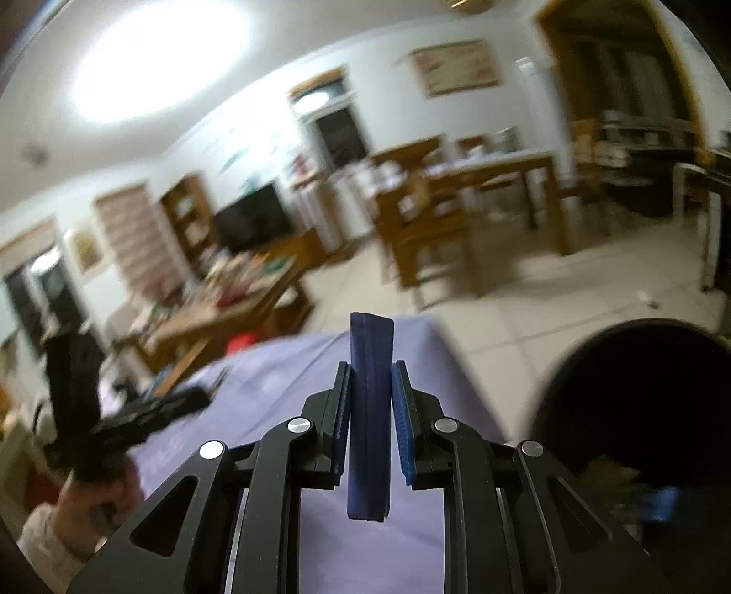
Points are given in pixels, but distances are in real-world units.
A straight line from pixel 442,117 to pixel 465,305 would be 2.50m long.
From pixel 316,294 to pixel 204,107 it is 3.16m.
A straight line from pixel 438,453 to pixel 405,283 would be 2.06m long.
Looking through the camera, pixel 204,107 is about 2.67m away.
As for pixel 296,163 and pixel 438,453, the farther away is pixel 296,163.
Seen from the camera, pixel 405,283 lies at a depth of 2.11m.
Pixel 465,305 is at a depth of 1.66m.
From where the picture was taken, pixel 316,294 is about 2.68m away.
